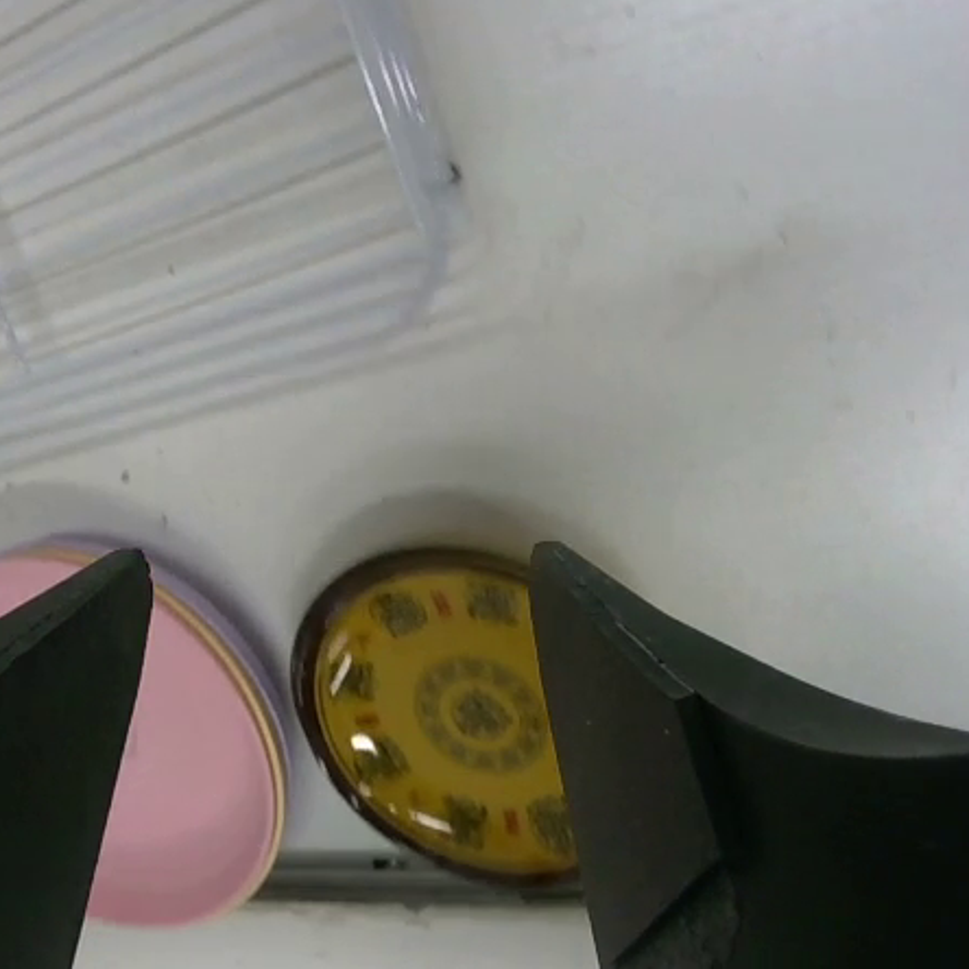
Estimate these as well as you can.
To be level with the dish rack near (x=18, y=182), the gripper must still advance 9.1 inches.
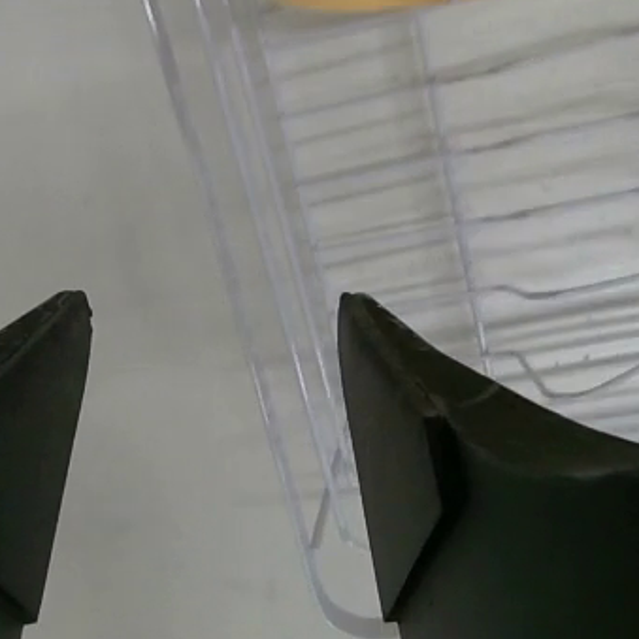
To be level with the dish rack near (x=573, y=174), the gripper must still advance 5.3 inches.
